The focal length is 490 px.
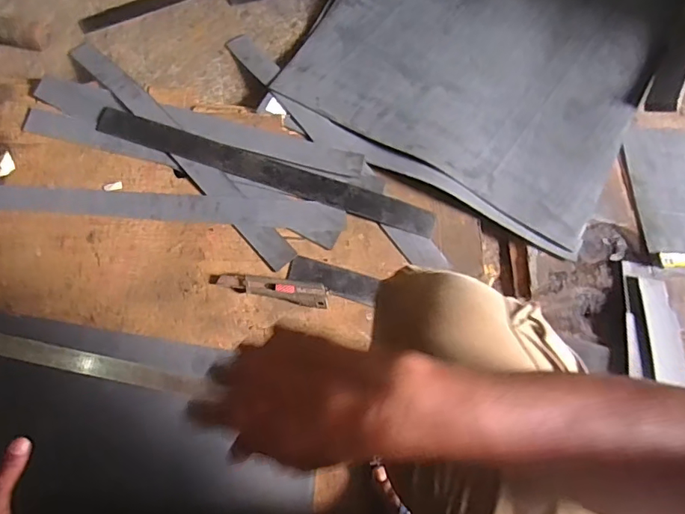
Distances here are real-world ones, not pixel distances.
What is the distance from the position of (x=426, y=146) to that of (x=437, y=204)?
0.11 meters

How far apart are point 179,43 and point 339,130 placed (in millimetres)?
374

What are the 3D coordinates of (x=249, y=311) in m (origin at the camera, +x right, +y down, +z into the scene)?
(-0.154, 0.088, 0.789)

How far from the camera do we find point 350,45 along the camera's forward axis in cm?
97.8

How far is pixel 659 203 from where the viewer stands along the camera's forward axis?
94.2cm

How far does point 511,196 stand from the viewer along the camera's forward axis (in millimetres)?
909

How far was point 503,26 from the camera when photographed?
1.07 meters

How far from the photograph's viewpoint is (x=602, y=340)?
0.86 m

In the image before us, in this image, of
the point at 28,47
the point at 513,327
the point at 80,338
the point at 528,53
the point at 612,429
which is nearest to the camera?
the point at 612,429

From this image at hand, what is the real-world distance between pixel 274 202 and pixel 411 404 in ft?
1.99

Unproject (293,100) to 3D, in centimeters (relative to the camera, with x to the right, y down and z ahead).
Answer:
(-9.6, -29.6, 91.5)

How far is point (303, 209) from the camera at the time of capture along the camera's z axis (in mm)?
841

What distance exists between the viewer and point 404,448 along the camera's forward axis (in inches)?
11.06

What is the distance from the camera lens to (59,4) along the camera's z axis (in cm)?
90.6

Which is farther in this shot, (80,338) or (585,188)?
(585,188)

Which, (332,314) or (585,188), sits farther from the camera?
(585,188)

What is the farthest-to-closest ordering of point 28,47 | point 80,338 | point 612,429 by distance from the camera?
point 28,47 > point 80,338 > point 612,429

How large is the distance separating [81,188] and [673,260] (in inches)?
39.88

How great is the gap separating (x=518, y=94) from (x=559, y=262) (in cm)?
34.5

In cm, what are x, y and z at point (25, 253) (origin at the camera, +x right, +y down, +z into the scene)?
(-52.0, -0.6, 74.6)

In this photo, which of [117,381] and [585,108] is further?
[585,108]

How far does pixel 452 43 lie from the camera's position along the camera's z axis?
1036 mm

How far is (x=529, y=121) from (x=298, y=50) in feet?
1.53
